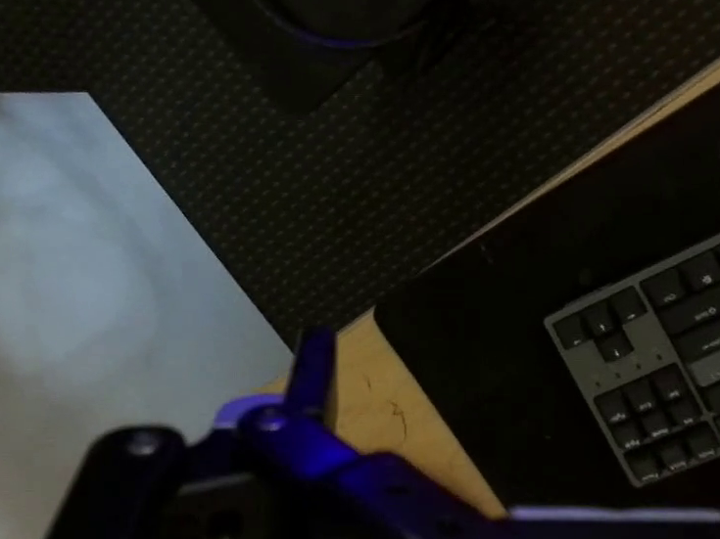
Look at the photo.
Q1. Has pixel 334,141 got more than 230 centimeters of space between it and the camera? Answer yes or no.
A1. No

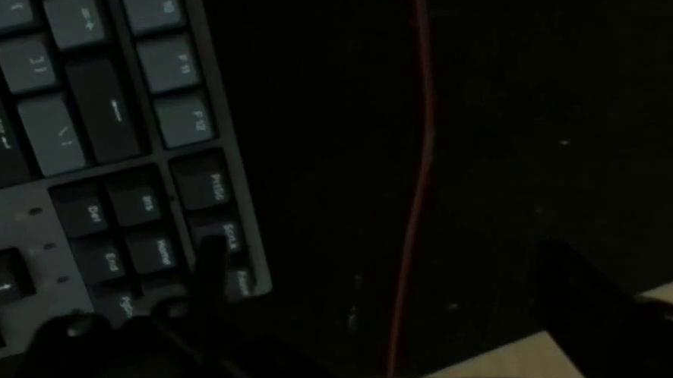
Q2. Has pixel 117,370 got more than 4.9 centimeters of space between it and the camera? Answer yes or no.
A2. Yes

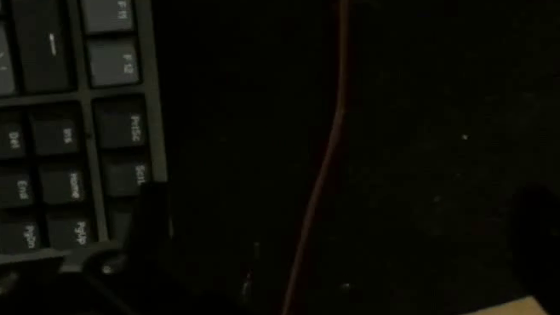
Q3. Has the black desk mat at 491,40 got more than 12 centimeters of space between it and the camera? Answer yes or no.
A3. Yes

